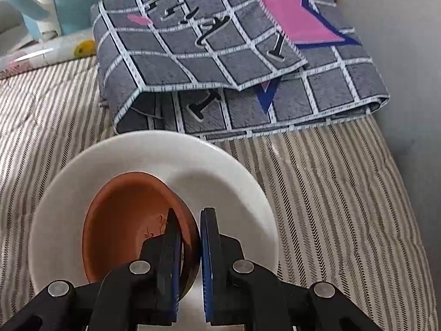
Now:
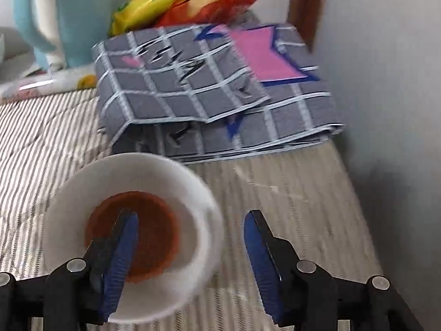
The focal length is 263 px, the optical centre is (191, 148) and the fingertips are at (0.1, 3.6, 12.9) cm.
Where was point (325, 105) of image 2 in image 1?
[368, 72]
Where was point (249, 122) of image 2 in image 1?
[284, 91]
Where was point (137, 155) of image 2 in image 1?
[151, 133]
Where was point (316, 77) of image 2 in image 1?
[355, 41]
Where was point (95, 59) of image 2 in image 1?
[93, 19]
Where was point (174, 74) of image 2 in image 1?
[191, 33]
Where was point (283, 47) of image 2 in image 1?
[315, 5]
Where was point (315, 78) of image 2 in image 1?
[354, 42]
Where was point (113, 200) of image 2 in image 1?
[118, 185]
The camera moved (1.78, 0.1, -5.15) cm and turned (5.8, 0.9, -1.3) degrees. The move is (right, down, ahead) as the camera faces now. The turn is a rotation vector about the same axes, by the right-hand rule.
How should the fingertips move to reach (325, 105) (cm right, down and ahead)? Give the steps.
In image 1: (368, 72)
Lens distortion: too large to triangulate
Estimated depth ~ 25.2 cm
Right of the camera ~ 14.3 cm
Down from the camera ~ -4.7 cm
Offset = (right, down, depth) - fingertips = (14.3, -4.7, 25.2) - (0.1, 3.6, 12.9) = (14.2, -8.3, 12.3) cm
Between the fingers? no
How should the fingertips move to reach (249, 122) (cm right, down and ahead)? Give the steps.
In image 1: (284, 91)
Lens distortion: too large to triangulate
Estimated depth ~ 27.5 cm
Right of the camera ~ 6.2 cm
Down from the camera ~ -2.8 cm
Offset = (right, down, depth) - fingertips = (6.2, -2.8, 27.5) - (0.1, 3.6, 12.9) = (6.1, -6.4, 14.6) cm
Between the fingers? no
